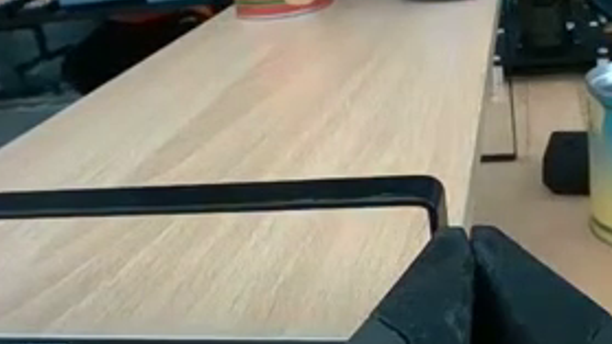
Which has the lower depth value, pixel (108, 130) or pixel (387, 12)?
pixel (108, 130)

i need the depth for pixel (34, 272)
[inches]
7.8

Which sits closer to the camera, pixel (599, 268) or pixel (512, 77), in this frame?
pixel (599, 268)

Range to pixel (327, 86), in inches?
12.3

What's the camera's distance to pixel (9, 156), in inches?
11.6

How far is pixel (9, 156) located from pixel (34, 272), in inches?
4.4

